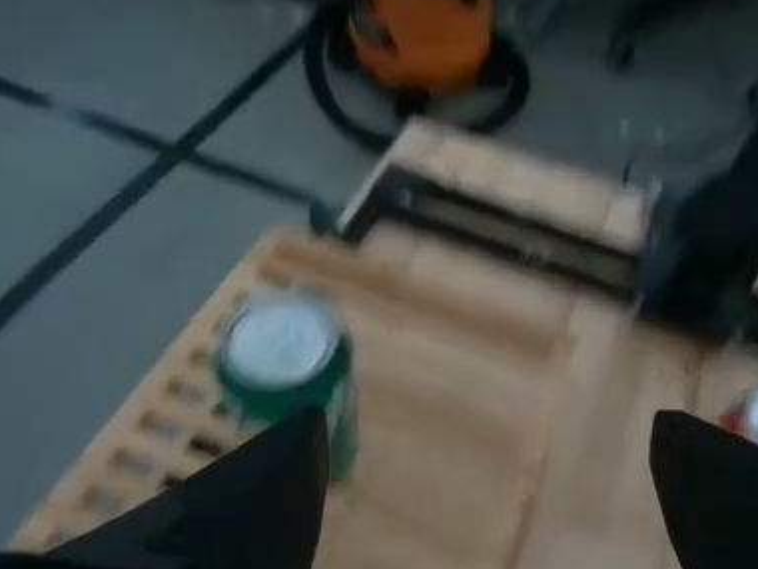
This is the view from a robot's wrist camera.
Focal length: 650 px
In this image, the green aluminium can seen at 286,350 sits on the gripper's left.
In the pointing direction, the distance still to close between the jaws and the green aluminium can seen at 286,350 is 17.8 cm.
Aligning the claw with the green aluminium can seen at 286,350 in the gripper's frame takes 8.4 cm to the left and 5.2 cm down.
